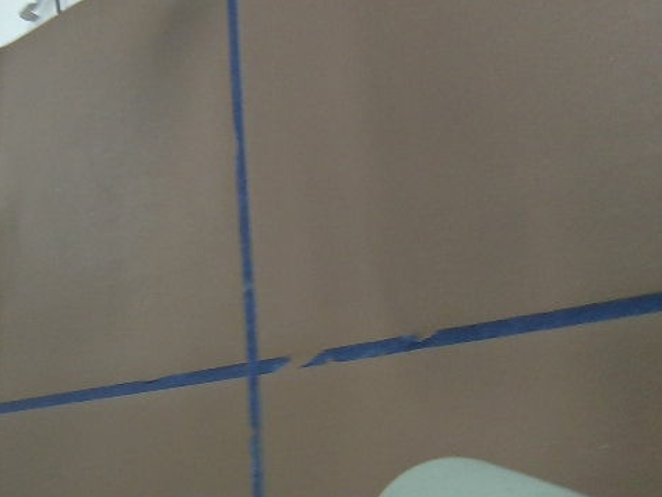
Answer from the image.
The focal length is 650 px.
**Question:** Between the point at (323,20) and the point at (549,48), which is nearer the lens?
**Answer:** point at (549,48)

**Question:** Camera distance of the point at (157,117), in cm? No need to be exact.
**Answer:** 56

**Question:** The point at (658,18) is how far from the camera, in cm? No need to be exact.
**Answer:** 37

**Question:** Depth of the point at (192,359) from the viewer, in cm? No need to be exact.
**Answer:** 49

